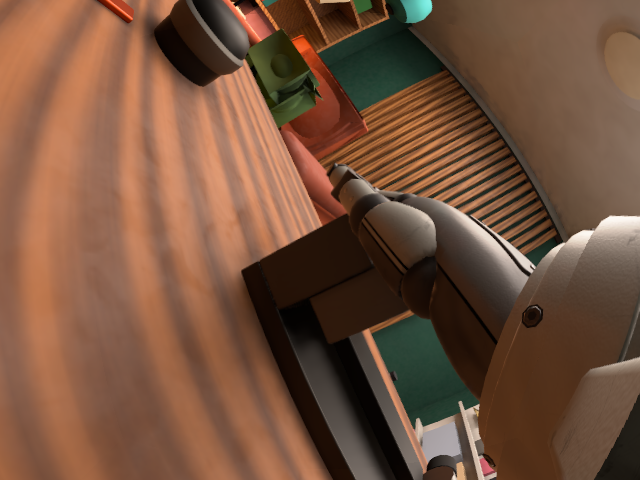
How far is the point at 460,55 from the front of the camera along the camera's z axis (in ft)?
9.656

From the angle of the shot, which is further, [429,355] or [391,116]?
[391,116]

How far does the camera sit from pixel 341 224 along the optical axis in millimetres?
192

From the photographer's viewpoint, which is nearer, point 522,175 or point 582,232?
point 582,232

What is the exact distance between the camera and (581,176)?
1936 mm

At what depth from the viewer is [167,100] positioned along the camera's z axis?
218 mm

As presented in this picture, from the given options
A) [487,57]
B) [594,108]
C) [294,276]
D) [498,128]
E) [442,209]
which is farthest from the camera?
[498,128]

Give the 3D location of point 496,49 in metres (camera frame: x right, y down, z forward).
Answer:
(1.822, -1.966, 2.177)

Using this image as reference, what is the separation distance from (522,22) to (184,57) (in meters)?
2.810

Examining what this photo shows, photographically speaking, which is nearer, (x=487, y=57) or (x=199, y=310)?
(x=199, y=310)

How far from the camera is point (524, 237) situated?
107.24 inches

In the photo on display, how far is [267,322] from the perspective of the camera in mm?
200

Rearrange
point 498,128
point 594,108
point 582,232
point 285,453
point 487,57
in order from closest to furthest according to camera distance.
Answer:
1. point 582,232
2. point 285,453
3. point 594,108
4. point 487,57
5. point 498,128

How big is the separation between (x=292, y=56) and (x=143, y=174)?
5.398 feet

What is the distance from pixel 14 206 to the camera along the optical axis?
6.8 centimetres

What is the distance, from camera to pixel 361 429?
8.52 inches

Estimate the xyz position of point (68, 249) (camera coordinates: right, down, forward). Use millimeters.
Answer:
(-104, 4, 90)

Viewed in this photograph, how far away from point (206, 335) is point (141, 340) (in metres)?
0.045

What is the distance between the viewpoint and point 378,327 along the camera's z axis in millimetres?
3148

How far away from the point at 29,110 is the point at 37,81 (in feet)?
0.081

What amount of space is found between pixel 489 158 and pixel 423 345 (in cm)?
231.5

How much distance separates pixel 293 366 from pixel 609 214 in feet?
9.990

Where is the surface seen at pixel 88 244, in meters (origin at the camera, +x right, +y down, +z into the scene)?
(-0.102, 0.002, 0.101)
